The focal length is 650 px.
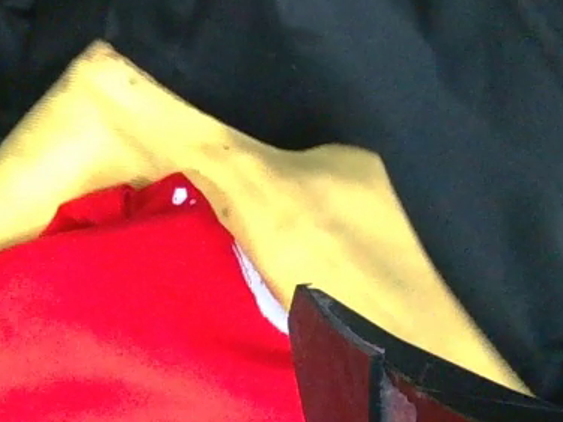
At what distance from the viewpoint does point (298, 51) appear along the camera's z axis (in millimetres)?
261

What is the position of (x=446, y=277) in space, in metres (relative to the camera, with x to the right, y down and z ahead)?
(0.070, 0.029, 0.304)

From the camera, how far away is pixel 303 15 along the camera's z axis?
25.7 centimetres

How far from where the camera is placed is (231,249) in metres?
0.23

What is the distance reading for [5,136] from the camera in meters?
0.21

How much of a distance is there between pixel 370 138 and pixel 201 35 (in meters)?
0.08

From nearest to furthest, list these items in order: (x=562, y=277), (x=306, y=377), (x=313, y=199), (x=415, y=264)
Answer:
(x=306, y=377), (x=313, y=199), (x=415, y=264), (x=562, y=277)

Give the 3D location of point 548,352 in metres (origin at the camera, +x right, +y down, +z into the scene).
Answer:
(0.128, 0.070, 0.348)

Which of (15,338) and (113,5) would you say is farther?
(113,5)

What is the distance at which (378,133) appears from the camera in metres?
0.27

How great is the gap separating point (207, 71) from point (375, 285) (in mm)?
104

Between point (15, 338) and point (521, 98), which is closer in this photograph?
point (15, 338)

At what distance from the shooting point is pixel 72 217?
0.21 m

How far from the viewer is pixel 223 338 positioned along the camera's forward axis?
0.23 meters

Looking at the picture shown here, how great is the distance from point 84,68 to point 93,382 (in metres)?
0.11

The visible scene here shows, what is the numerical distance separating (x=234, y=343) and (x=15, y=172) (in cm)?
9.7

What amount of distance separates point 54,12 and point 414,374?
0.571 feet

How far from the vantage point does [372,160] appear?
0.848 ft

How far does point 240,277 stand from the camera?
0.23 metres

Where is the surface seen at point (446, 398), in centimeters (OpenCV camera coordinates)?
(2.0, 2.3, 8.4)

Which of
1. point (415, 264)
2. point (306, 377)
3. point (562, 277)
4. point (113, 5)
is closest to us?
point (306, 377)

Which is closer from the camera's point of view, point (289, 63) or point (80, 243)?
point (80, 243)

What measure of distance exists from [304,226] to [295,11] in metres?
0.08
